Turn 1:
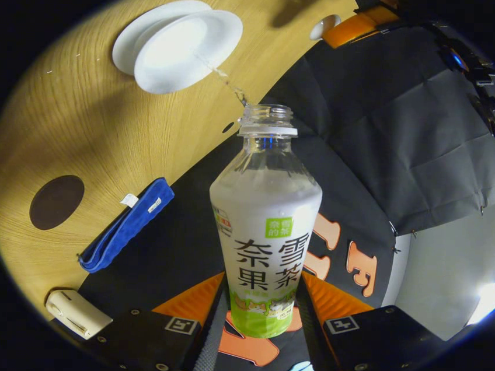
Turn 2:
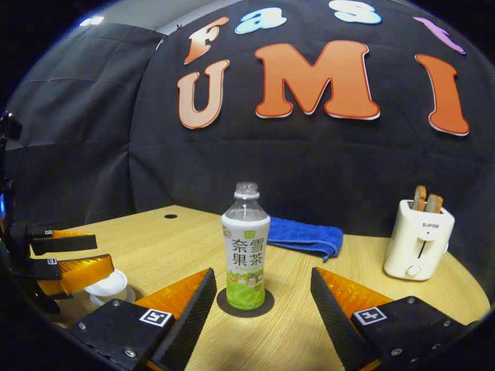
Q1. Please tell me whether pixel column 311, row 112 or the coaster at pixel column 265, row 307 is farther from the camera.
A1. pixel column 311, row 112

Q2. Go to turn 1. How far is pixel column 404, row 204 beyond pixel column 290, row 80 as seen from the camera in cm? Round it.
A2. 10 cm

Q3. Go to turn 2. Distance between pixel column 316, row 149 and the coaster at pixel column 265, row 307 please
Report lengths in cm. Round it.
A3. 43 cm

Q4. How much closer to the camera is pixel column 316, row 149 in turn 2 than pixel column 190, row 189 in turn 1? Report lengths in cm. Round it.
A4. 9 cm

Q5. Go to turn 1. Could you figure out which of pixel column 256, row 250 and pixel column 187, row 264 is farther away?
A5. pixel column 187, row 264

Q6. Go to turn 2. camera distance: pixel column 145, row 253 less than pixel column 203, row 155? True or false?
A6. true

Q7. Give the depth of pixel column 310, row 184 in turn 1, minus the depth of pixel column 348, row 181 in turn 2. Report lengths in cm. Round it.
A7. -36 cm

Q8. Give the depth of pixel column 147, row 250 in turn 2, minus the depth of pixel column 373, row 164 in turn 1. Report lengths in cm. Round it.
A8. -33 cm

